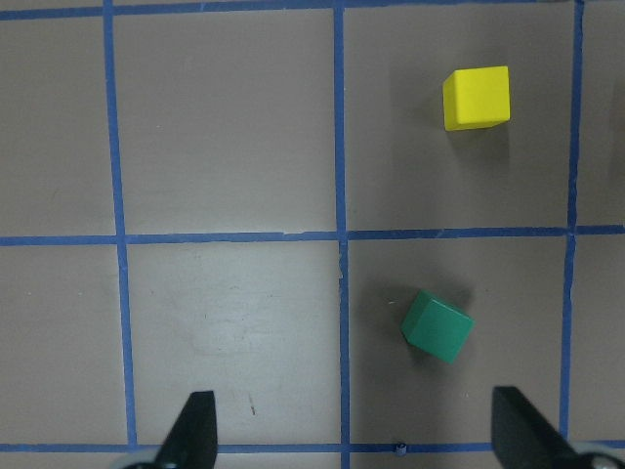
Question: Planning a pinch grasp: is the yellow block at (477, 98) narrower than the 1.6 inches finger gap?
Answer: No

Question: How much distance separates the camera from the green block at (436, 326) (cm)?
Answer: 43.4 centimetres

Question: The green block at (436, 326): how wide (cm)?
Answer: 6.3 centimetres

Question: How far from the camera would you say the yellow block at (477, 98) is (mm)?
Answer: 416 millimetres

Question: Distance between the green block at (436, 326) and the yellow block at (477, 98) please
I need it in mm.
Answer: 217 millimetres

